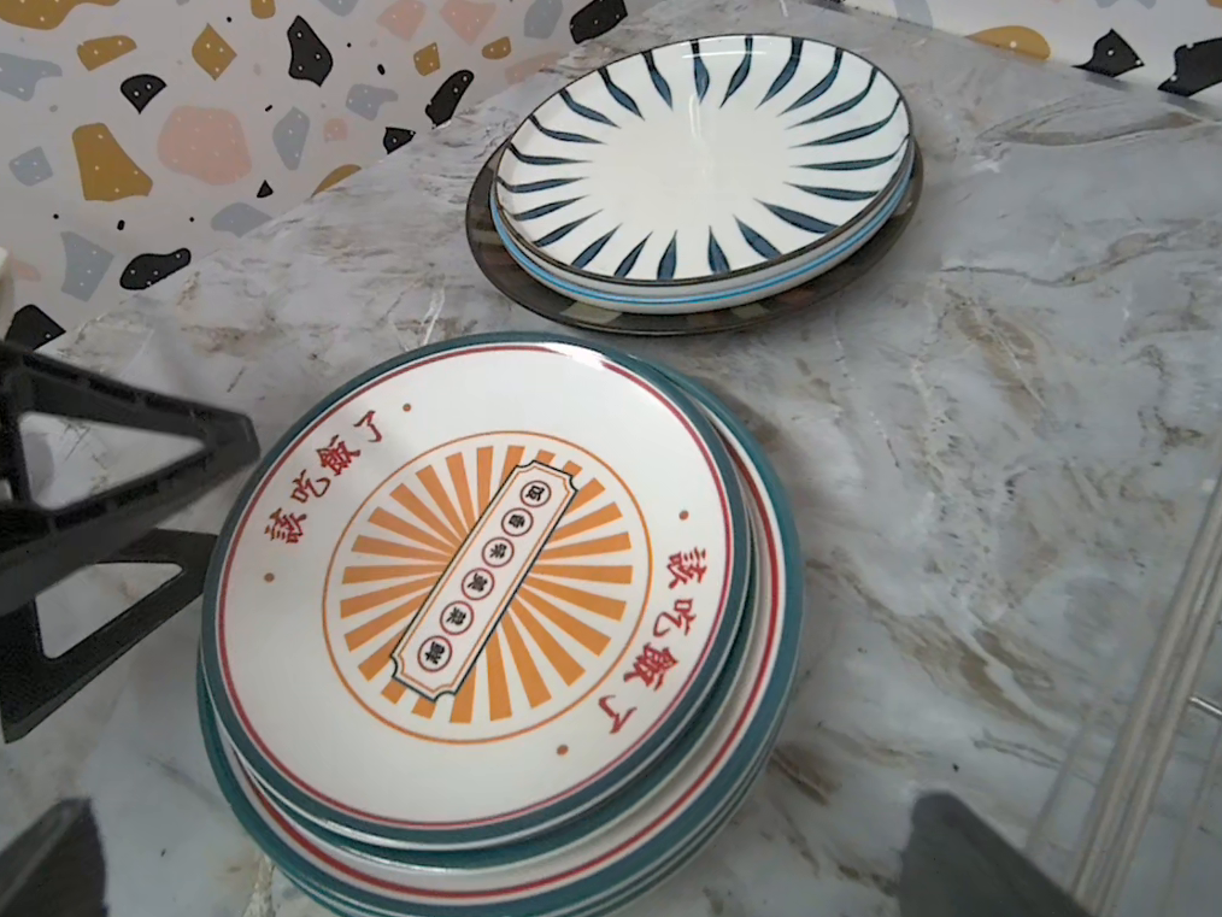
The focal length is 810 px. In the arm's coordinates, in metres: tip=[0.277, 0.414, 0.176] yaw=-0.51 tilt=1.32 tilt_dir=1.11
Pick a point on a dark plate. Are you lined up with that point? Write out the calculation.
Dark plate: pixel (600, 319)
Going straight down, the gripper lands: below the picture
Gap right in the picture ~ 0.020 m
Gap up in the picture ~ 0.244 m
Picture right, in the arm's axes = (cos(yaw), sin(yaw)) = (cos(-0.51), sin(-0.51)) = (0.873, -0.488)
Picture up, in the arm's axes = (-sin(yaw), cos(yaw)) = (0.488, 0.873)
Move = gap right * picture right + gap up * picture up = 0.020 * (0.873, -0.488) + 0.244 * (0.488, 0.873) = (0.137, 0.203) m
New position = tip + move = (0.277, 0.414) + (0.137, 0.203) = (0.414, 0.617) m
Length of the move = sqrt(0.137**2 + 0.203**2) = 0.245 m
Lined up (within 0.02 m)? 0.245 >= 0.02, so no
